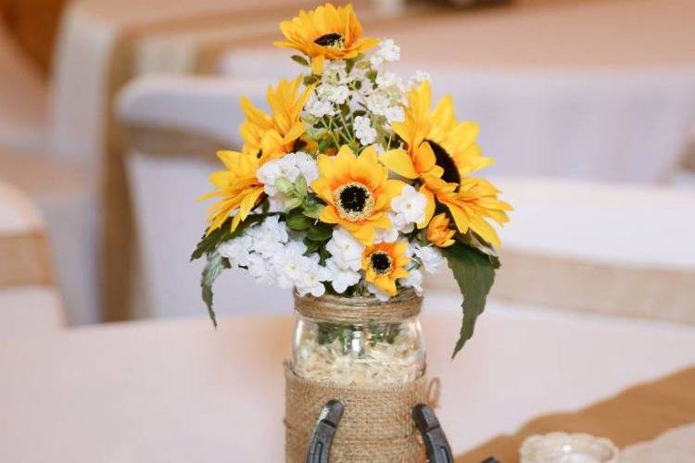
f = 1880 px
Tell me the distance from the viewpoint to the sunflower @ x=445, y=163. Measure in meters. 1.26 m
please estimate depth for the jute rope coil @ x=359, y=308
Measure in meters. 1.24 m
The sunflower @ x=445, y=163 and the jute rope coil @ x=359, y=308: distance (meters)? 0.12 m
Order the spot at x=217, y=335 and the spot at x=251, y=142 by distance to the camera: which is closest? The spot at x=251, y=142
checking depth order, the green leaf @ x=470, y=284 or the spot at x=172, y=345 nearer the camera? The green leaf @ x=470, y=284
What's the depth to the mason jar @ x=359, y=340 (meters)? 1.26 m
